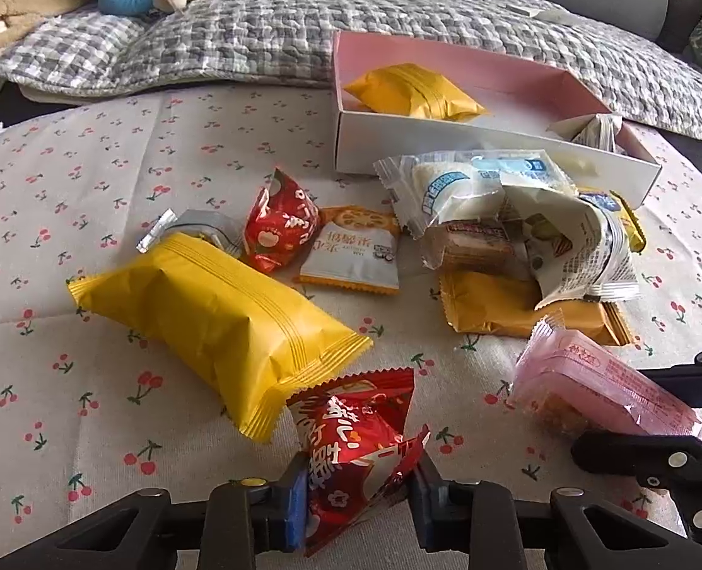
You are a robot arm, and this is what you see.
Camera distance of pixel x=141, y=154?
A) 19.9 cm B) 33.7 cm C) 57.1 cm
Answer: B
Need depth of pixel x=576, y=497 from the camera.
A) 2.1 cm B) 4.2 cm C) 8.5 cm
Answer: C
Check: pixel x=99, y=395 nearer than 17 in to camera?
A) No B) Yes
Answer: B
